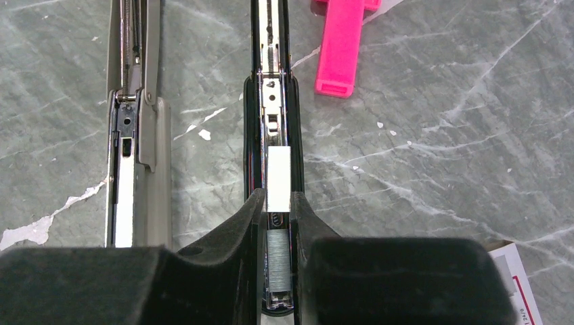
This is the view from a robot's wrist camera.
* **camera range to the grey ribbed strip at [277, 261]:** 0.141 meters
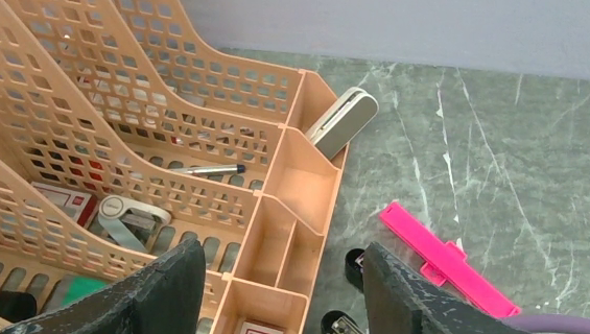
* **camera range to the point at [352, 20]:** 0.598 meters
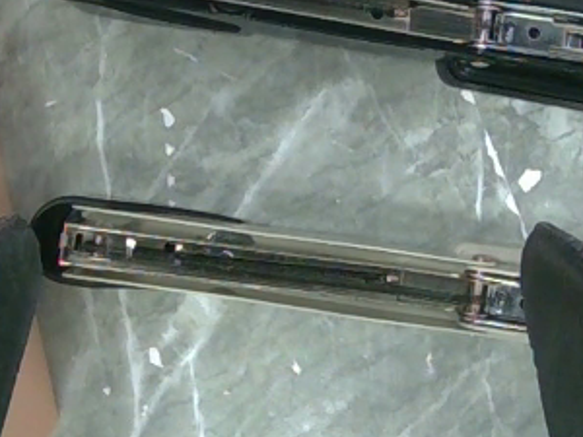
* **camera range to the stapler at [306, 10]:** 0.260 meters
